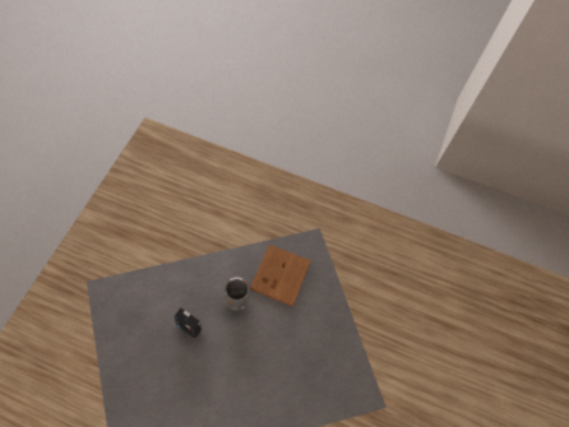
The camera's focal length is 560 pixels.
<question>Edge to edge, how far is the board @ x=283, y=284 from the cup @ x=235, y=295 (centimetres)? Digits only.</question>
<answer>1.2</answer>
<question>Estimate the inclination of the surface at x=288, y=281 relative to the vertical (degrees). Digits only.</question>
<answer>90</answer>
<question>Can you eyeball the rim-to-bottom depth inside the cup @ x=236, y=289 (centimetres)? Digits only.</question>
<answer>4.9</answer>
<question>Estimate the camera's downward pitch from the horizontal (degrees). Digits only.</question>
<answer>60</answer>
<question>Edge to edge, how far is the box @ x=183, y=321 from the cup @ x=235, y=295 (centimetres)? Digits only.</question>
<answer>6.2</answer>
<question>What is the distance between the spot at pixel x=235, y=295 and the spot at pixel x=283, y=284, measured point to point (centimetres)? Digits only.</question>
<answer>9.1</answer>
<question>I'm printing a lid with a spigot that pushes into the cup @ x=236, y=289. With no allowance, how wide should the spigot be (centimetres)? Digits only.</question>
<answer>3.8</answer>
